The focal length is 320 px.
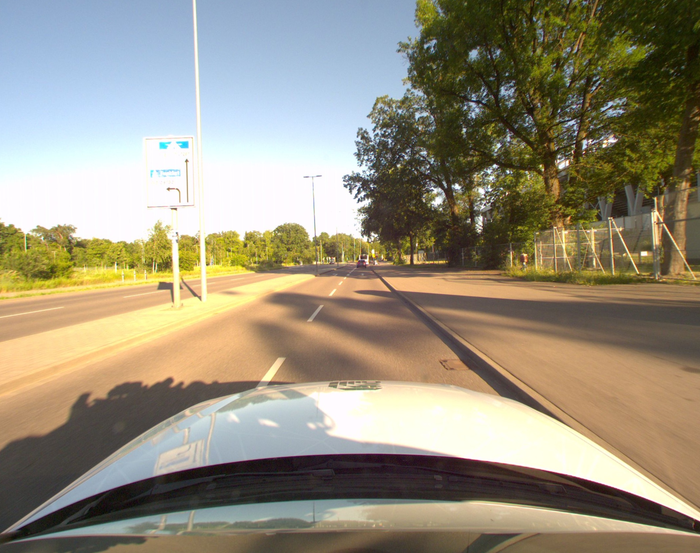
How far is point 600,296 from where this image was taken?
9034mm

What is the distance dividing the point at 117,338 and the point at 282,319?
356 cm

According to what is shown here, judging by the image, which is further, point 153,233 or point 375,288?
point 153,233

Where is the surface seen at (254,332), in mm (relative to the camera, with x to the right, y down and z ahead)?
(-2065, 1182, 7000)

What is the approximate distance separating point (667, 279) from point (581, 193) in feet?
35.0

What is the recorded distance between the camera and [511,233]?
2704 centimetres

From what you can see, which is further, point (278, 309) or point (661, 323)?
point (278, 309)

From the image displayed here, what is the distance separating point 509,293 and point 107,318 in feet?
40.9

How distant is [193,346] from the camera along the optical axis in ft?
19.5

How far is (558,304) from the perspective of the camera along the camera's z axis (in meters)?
8.32

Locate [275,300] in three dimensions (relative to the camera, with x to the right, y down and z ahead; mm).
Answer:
(-2838, 909, 12319)

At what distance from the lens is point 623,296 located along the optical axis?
29.1 ft

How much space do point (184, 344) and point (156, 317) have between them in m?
2.84

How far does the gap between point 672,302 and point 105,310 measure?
16.0 meters

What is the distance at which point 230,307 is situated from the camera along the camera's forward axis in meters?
10.7

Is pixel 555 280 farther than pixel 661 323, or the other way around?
pixel 555 280

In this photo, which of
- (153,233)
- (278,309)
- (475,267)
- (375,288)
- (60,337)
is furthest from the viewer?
(153,233)

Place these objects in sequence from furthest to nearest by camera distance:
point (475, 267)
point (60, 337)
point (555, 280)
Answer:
1. point (475, 267)
2. point (555, 280)
3. point (60, 337)

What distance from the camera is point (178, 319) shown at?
25.7 feet

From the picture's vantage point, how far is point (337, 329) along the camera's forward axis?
7.20 metres

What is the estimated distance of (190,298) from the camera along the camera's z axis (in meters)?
12.4

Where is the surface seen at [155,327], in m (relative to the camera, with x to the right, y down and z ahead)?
(-4.22, 1.08, 7.00)

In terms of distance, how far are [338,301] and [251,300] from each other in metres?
3.59
